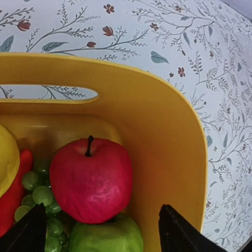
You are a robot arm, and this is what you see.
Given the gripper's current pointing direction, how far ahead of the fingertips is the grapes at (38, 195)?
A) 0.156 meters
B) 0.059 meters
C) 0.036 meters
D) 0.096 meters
C) 0.036 meters
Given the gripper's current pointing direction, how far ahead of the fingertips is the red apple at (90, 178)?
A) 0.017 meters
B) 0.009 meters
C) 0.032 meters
C) 0.032 meters
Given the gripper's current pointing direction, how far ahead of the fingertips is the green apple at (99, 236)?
0.015 meters.
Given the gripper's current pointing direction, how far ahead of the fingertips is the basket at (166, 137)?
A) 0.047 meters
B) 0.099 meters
A) 0.047 meters
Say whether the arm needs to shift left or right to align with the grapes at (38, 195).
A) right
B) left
B) left
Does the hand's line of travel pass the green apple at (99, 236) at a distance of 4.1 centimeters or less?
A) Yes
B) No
B) No
